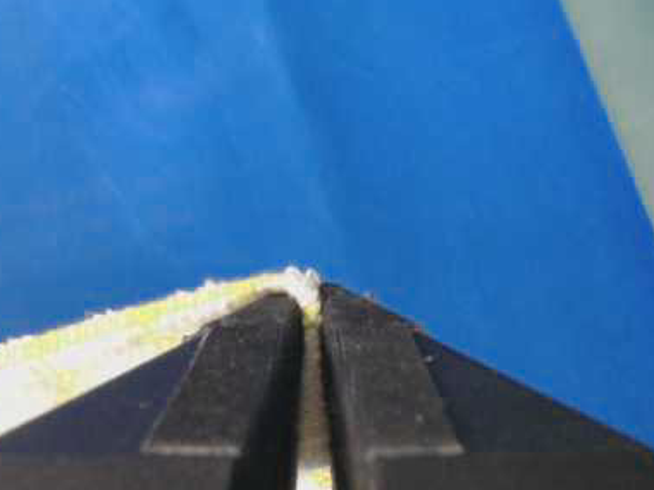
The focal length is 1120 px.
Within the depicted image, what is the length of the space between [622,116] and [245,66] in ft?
0.318

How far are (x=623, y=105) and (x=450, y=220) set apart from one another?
57 millimetres

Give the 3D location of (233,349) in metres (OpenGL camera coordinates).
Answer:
(-0.010, -0.011, -0.116)

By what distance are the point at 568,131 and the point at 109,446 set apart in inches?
8.71

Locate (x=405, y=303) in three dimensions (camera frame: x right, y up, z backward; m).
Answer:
(0.019, -0.014, -0.266)

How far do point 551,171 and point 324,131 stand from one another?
0.058 metres

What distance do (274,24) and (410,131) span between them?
1.72 inches

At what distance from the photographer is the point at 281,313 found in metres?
0.135

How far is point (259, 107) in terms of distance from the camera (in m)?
0.276

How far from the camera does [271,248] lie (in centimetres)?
26.6

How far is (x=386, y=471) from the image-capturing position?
0.264ft

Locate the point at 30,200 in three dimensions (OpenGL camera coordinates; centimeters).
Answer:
(-6.9, 1.0, -26.2)

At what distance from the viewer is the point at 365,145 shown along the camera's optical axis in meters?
0.277

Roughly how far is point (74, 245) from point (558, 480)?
0.197 m

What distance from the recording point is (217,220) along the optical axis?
0.874 feet

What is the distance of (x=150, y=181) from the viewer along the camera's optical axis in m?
0.267

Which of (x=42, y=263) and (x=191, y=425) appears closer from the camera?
(x=191, y=425)

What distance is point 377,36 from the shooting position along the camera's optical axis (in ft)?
0.940

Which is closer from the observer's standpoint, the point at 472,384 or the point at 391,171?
the point at 472,384

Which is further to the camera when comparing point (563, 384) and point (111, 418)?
point (563, 384)

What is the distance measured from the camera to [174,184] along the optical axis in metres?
0.268
